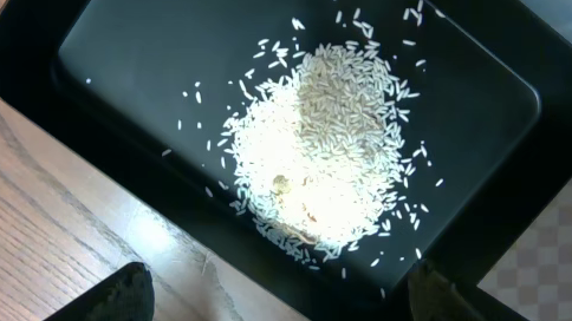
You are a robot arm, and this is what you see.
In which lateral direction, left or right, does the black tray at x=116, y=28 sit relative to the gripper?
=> Left
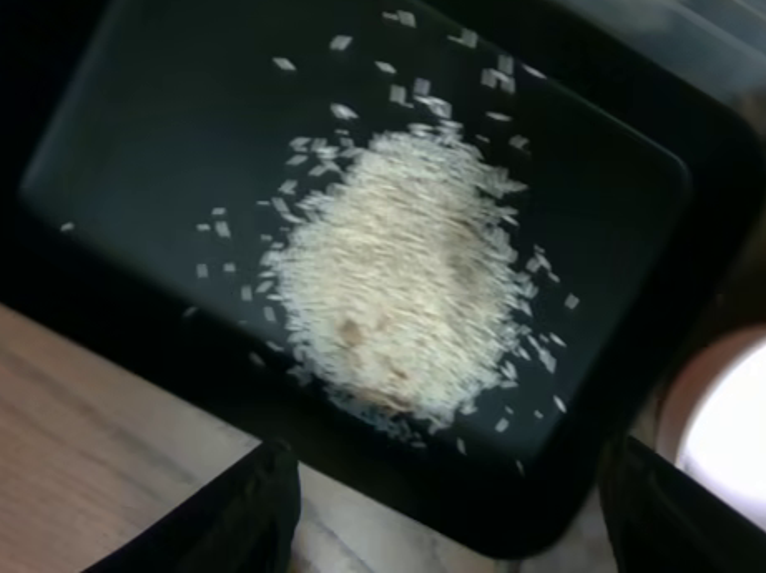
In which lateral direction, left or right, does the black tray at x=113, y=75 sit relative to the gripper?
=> Left
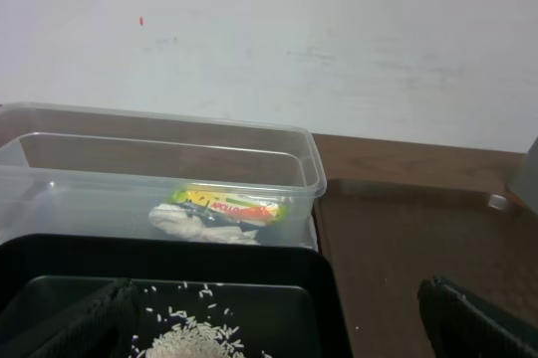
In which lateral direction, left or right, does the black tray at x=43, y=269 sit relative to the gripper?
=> Left
